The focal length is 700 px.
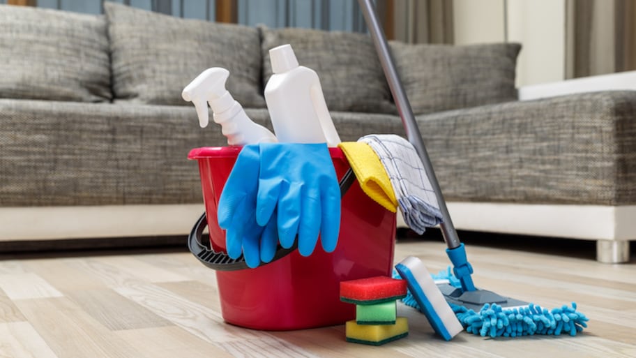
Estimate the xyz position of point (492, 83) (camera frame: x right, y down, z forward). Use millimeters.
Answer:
(692, -378, 2773)

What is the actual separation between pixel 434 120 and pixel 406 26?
1419 millimetres

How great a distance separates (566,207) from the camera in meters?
1.82

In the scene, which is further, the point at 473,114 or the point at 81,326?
the point at 473,114

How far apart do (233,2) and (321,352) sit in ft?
8.48

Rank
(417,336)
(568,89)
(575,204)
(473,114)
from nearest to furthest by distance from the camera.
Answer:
(417,336) → (575,204) → (473,114) → (568,89)

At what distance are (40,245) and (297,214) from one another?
156 centimetres

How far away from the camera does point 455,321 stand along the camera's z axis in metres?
0.92

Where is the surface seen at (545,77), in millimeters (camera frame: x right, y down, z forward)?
(1066, -473, 3277)

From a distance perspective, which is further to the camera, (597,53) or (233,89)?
(597,53)

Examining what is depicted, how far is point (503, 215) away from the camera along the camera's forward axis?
2.02 m

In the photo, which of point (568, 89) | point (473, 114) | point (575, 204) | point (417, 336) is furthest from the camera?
point (568, 89)

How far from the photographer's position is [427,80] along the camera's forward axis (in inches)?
109

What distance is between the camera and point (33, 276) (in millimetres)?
1576

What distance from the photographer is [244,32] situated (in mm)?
2633

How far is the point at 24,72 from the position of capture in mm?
2139

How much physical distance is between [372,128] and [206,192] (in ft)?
4.60

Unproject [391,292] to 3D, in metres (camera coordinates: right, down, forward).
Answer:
(0.09, 0.14, 0.88)

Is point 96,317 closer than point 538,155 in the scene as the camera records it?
Yes

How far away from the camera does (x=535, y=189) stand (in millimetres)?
1883

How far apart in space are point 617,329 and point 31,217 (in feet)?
4.97

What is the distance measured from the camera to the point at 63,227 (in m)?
1.93

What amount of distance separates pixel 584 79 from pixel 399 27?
1.27m
